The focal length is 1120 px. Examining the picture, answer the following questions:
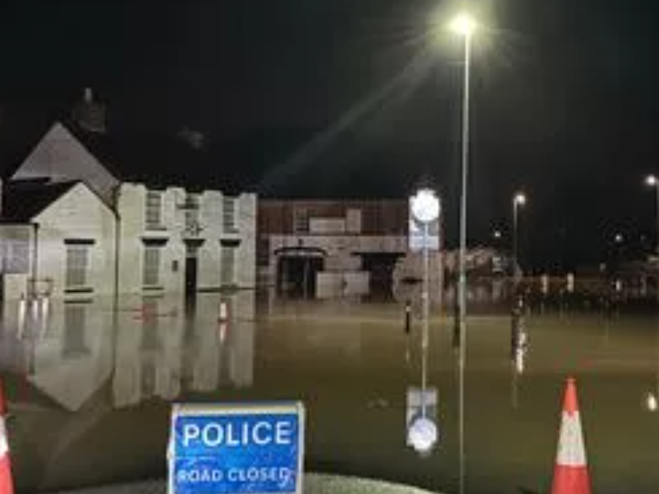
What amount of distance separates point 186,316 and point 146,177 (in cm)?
2323

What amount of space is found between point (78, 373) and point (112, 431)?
630 centimetres

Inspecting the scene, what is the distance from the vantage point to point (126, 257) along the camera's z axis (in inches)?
2088

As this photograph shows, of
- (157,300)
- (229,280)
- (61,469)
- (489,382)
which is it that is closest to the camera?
(61,469)

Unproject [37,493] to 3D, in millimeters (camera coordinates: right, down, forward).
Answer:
(-2515, 2122, 9661)

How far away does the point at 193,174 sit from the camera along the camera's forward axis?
64.1 meters

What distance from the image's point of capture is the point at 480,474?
34.7 ft

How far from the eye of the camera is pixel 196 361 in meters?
21.5

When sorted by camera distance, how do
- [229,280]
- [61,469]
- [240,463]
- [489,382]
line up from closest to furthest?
[240,463]
[61,469]
[489,382]
[229,280]

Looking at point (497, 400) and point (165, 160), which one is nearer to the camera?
point (497, 400)

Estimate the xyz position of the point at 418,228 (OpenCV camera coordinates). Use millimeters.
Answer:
(2424, -512, 30594)

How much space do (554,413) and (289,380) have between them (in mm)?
5258

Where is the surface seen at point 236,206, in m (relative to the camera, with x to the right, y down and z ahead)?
(-5.19, -2.25, 62.95)

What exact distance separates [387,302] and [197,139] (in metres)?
28.4

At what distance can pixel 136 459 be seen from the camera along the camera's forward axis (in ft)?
37.3

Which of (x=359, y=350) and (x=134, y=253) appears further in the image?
(x=134, y=253)

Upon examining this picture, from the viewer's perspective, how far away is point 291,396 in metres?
16.5

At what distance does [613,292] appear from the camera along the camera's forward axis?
6159 centimetres

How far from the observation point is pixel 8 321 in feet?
109

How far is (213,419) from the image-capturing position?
8485 millimetres

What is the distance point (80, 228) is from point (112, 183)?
584cm

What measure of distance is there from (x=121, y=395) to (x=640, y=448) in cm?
776

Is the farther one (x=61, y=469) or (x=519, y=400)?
(x=519, y=400)
